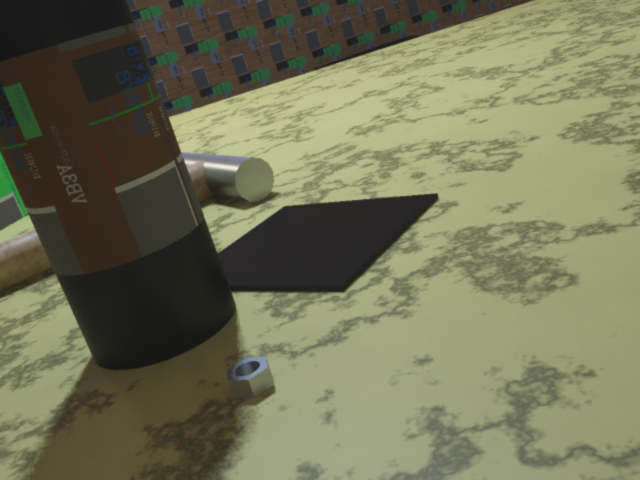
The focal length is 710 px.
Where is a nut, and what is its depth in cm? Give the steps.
Position in the image: (250, 377)
Opposite edges: (229, 384), (270, 371)
Apparent span = sqrt((270 - 229)^2 + (384 - 371)^2) = 43 px
Physical span ≈ 1.3 cm
Distance = focal length * physical span / apparent span = 710 * 1.3 / 43 = 21.5 cm
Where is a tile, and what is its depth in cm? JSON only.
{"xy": [319, 244], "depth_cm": 32.2}
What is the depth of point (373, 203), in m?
0.35
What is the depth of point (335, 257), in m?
0.30
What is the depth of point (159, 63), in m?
2.67
